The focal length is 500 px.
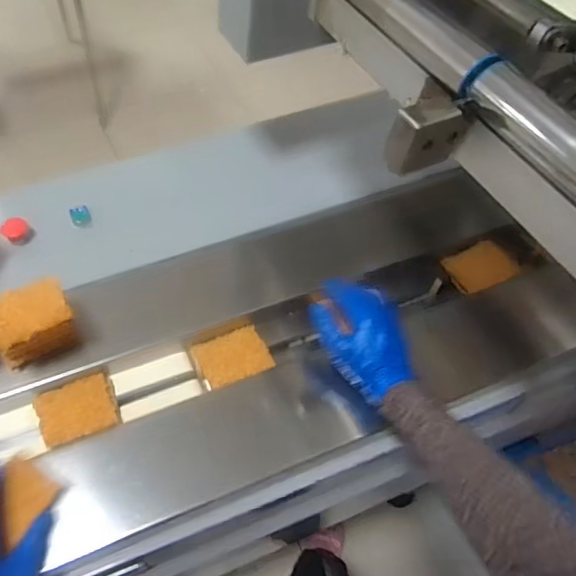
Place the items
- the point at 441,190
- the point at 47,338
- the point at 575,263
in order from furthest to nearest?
the point at 441,190
the point at 47,338
the point at 575,263

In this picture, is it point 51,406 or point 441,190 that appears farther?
point 441,190

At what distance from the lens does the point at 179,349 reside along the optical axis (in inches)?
25.48

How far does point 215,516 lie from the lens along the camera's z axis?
57.8 cm

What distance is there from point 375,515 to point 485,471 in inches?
37.63

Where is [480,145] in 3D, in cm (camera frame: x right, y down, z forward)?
(15.2, -11.5, 45.0)

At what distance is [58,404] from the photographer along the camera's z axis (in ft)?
1.835

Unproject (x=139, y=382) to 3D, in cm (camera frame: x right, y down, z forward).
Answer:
(-19.3, 12.3, 61.6)

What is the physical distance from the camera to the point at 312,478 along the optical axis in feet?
1.978

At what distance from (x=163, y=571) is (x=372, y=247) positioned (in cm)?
63.6

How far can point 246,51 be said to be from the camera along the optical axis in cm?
66.6

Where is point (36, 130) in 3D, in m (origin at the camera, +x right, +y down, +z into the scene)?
(-1.117, -0.700, 2.083)

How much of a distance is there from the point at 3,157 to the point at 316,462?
1.966 meters

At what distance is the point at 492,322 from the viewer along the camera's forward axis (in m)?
0.936

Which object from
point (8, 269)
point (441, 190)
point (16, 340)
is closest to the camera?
point (16, 340)

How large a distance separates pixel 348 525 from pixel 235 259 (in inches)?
30.44

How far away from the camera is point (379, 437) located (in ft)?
2.012

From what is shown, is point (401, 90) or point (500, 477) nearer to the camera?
point (500, 477)

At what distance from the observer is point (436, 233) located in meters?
0.891

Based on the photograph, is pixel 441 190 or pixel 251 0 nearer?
pixel 251 0

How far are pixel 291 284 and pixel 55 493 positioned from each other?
640 millimetres

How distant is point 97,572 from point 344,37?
652mm

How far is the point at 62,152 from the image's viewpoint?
6.803ft
